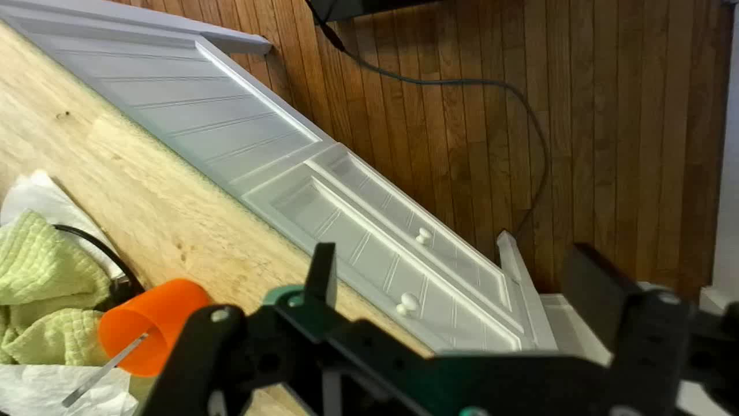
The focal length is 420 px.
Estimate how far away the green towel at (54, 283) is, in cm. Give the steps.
Physical span ≈ 14.4 cm
Edge pixels: (54, 228), (54, 363)
Span in pixels = 363 − 228 = 135 px
Depth = focal length × physical span / span in pixels = 420 × 14.4 / 135 = 44.8 cm
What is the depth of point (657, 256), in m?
1.213
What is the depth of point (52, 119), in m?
0.443
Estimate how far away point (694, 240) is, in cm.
117.8
